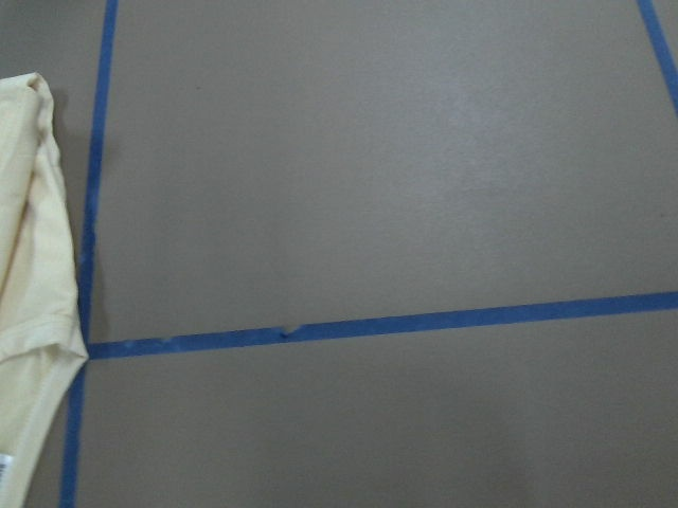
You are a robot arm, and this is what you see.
Which has the lower depth value, the spot at (162, 435) or the spot at (650, 88)? the spot at (162, 435)
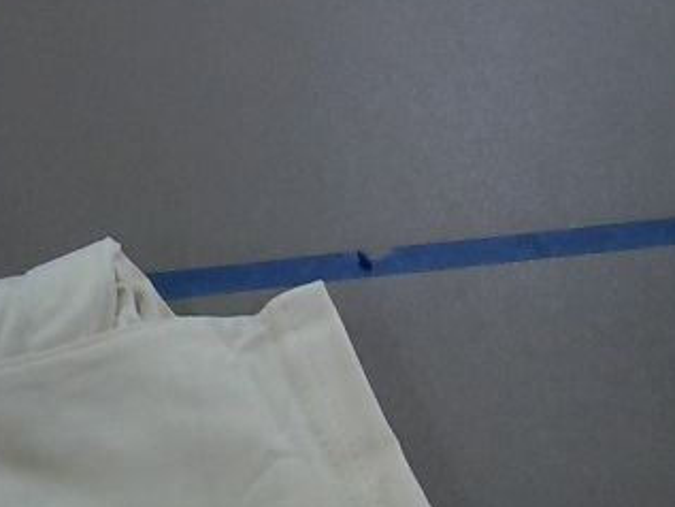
Which has the lower depth value, the spot at (1, 273) or the spot at (90, 480)? the spot at (90, 480)
